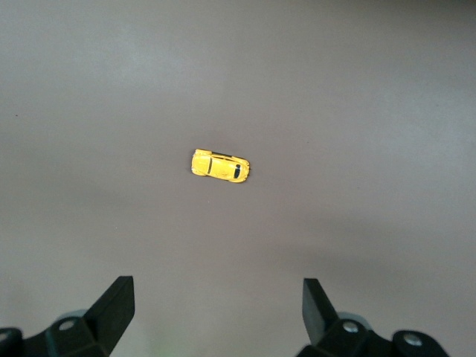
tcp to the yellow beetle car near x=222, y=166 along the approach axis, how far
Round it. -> 35 centimetres
